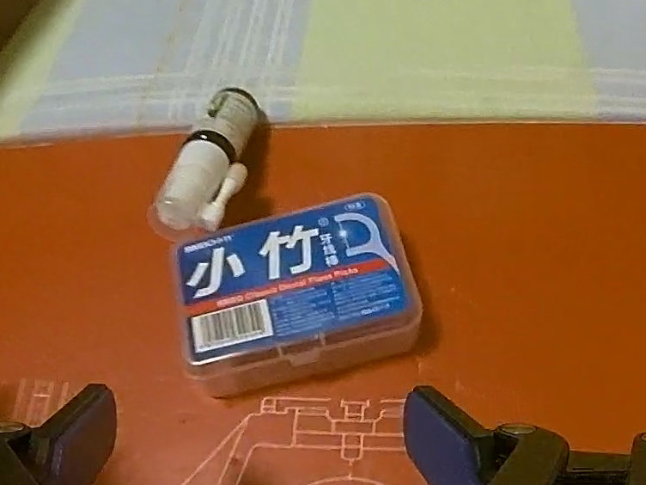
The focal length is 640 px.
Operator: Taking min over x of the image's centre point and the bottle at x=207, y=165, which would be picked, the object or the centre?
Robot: the object
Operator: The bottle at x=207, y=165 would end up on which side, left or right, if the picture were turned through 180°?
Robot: right
